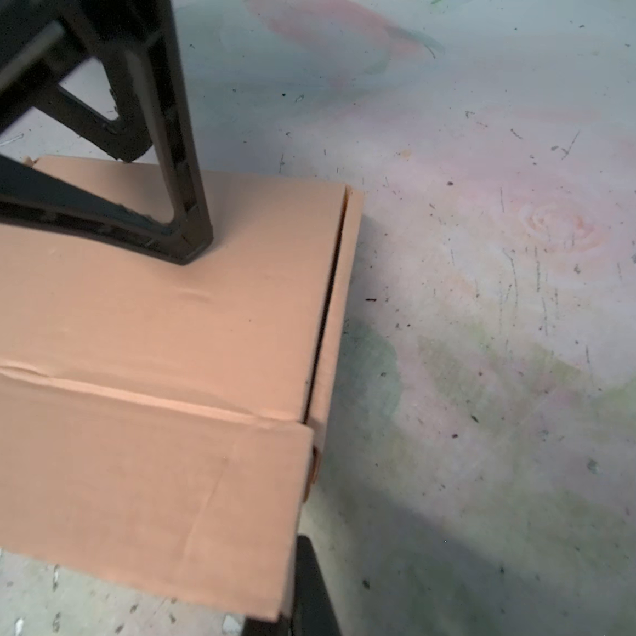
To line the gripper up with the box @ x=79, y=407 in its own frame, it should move 5.3 centimetres to the left and 3.0 centimetres up.
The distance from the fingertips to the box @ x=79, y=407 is 6.3 centimetres.
